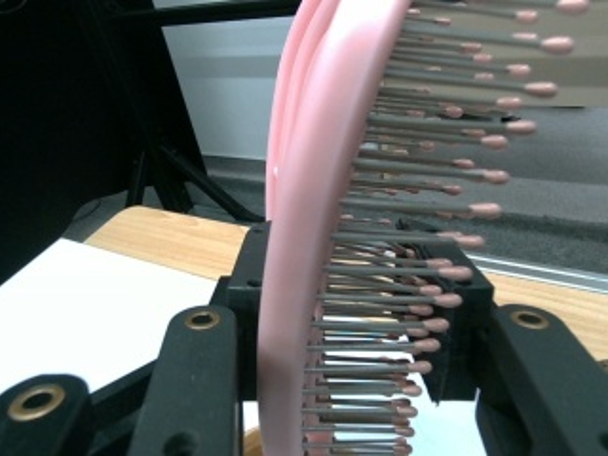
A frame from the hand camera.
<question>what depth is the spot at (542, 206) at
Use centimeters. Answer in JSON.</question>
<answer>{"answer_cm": 131.8}</answer>
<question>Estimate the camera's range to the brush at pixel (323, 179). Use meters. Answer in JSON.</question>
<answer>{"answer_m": 0.057}</answer>
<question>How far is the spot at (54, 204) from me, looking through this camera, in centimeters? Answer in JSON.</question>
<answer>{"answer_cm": 136.4}</answer>
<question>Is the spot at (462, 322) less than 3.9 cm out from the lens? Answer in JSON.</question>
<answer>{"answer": false}</answer>
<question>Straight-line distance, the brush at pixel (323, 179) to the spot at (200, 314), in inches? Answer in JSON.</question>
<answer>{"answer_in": 1.4}</answer>
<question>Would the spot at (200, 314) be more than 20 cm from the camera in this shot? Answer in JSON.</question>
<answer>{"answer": false}</answer>
